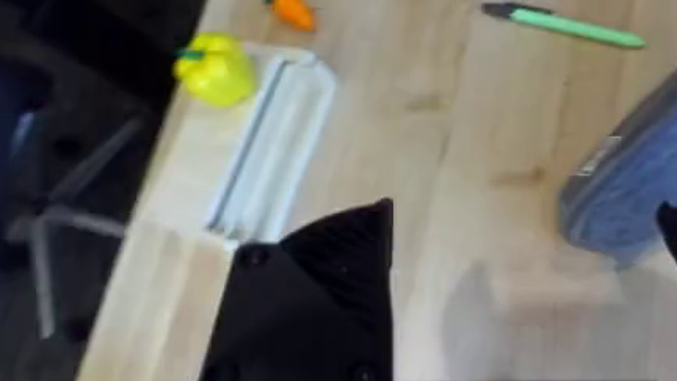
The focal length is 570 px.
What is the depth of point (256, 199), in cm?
53.2
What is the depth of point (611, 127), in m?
0.464
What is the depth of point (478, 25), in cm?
53.0
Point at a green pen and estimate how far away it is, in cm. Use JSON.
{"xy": [541, 18], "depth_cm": 50.3}
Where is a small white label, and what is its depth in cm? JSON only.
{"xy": [610, 141], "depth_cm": 39.5}
